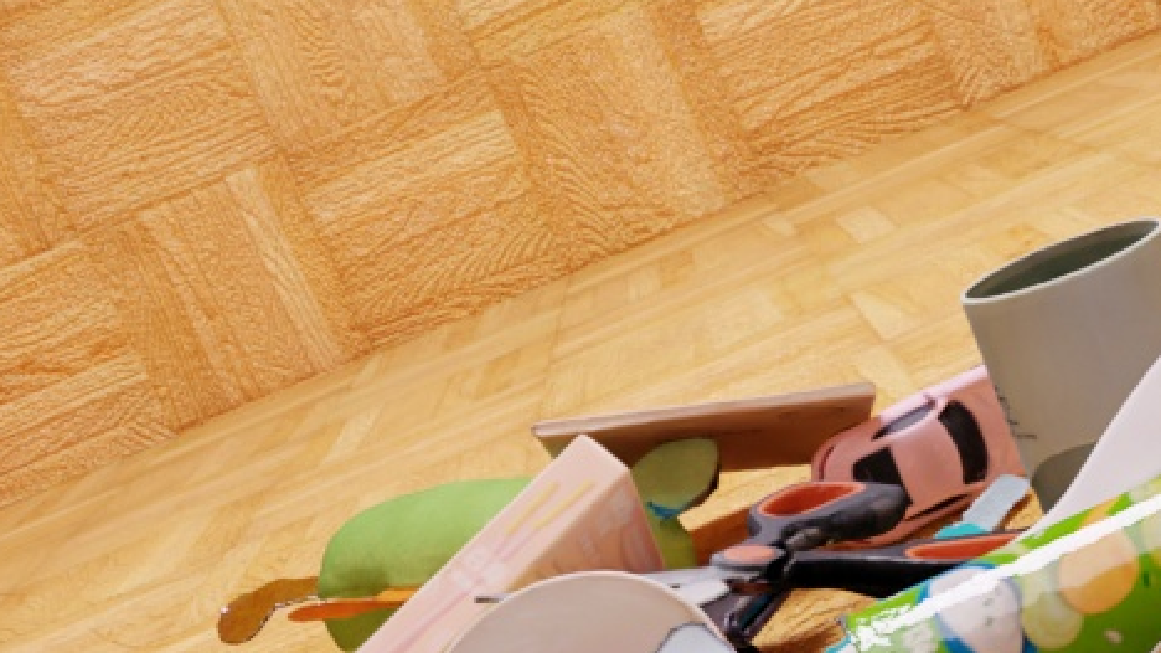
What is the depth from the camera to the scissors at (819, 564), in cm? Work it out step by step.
Edges: (654, 575), (1026, 483)
Real size across the view ~ 14.0 cm
Size in the image = sqrt((1026 - 654)**2 + (575 - 483)**2) = 383 px
Focal length ~ 2280 px
Distance from the camera = focal length * real size / size in the image = 2280 * 14.0 / 383 = 83.3 cm
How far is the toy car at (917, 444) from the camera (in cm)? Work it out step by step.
Edges: (813, 479), (990, 378)
Real size across the view ~ 8.8 cm
Size in the image = sqrt((990 - 813)**2 + (479 - 378)**2) = 204 px
Distance from the camera = focal length * real size / size in the image = 2280 * 8.8 / 204 = 98.4 cm
